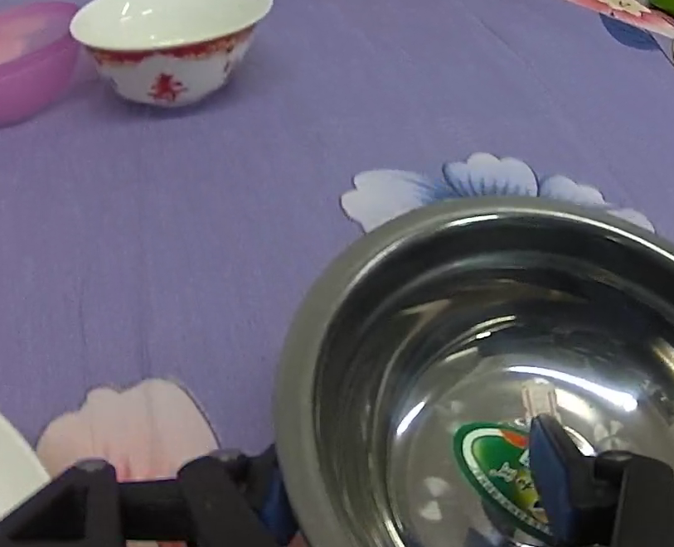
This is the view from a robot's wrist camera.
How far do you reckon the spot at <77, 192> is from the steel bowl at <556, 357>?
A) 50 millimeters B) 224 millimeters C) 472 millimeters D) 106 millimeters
B

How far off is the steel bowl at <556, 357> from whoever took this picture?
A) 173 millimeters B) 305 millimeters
A

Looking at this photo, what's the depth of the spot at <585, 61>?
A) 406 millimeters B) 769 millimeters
A

